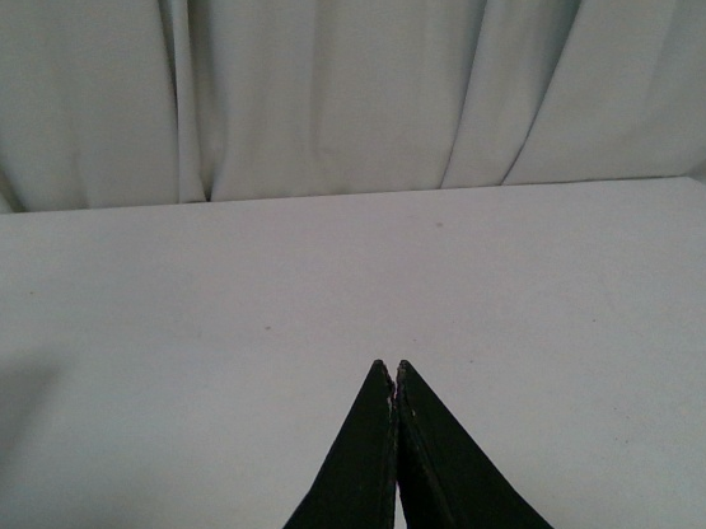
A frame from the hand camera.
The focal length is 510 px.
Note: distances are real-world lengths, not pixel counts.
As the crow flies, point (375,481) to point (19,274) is 0.50 m.
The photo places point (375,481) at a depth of 0.07 m.
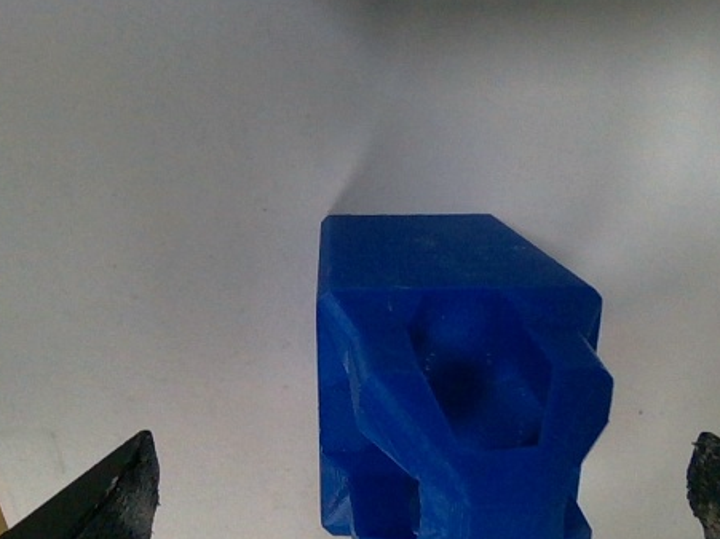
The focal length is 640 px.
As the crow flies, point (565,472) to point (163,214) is 0.11 m.
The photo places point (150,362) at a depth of 0.16 m.
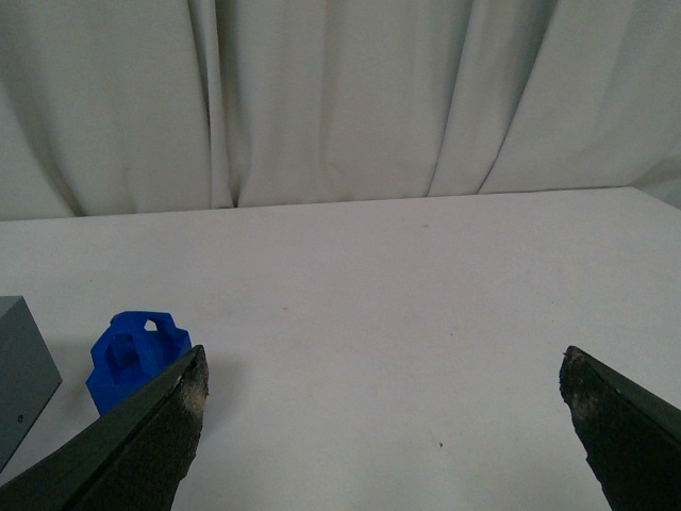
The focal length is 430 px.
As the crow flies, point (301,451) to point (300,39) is 0.43 m.
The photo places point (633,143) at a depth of 0.63 m.
